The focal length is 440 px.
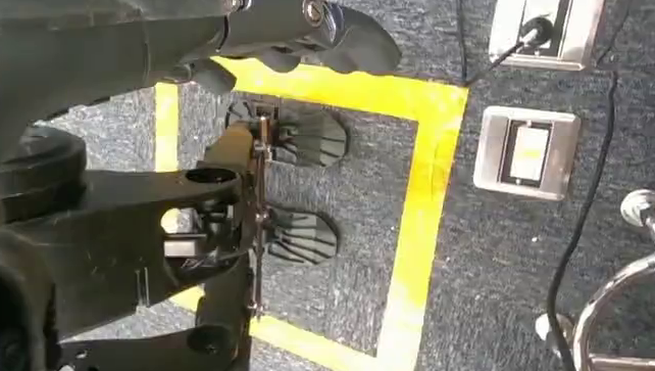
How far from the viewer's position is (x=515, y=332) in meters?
0.82

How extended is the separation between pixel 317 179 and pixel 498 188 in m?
0.32

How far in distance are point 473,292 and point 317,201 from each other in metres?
0.32

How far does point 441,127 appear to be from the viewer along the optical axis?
0.77 m

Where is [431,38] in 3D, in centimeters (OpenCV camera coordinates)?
(17.2, -24.7, 75.0)

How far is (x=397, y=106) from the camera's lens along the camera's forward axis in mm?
781

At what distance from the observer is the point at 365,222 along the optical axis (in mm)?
848

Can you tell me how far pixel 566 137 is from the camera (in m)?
0.71

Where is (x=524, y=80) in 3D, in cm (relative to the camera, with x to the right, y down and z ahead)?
(30.2, -16.3, 70.3)

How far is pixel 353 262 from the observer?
2.876 feet

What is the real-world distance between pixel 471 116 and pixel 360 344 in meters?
0.50

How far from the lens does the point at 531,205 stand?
75.6cm

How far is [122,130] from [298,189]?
18.05 inches

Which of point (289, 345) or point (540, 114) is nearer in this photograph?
point (540, 114)

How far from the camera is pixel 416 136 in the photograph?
2.576 feet

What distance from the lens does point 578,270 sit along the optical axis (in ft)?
2.51

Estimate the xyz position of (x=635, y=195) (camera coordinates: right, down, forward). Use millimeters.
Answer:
(459, 14, 704)

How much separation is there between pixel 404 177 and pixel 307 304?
0.34 metres

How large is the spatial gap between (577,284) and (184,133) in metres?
0.79

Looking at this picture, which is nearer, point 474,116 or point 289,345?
point 474,116
